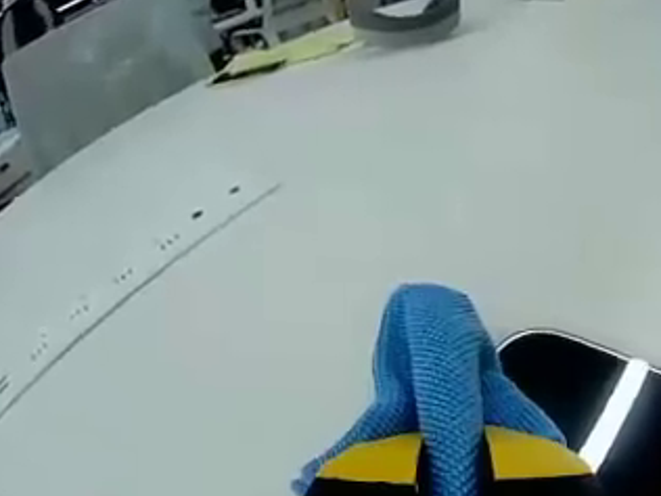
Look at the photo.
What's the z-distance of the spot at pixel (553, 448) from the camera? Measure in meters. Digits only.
0.082
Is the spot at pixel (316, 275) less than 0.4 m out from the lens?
yes
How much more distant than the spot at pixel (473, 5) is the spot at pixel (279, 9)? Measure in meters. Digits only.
1.428
